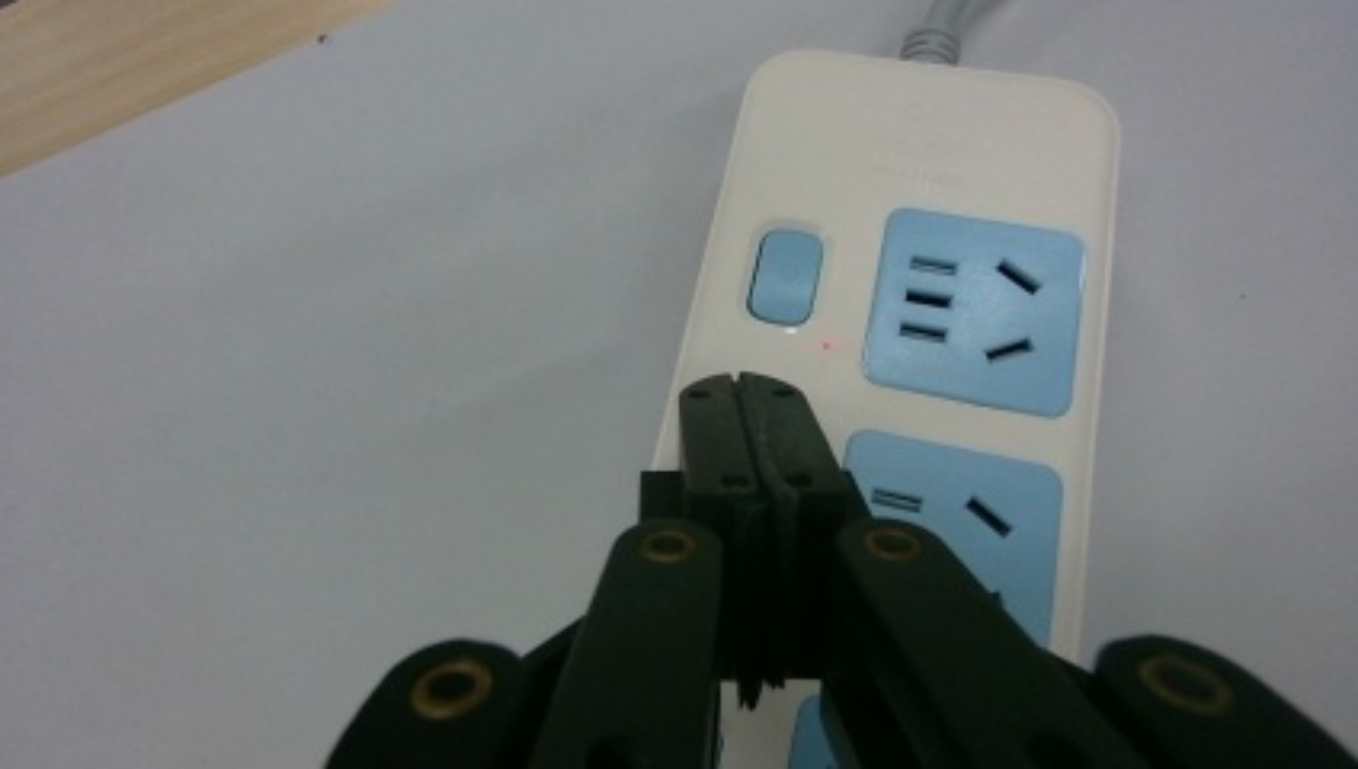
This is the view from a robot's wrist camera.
Prompt: Placing a thin print of this photo face up on a lightbox and looking down, which side would the blue socket appear on: left or right?
Response: Right.

Prompt: If the blue switch button at pixel (786, 277) rested centered on top of the blue socket, would it hide the blue socket from a camera looking straight down?
Response: No.

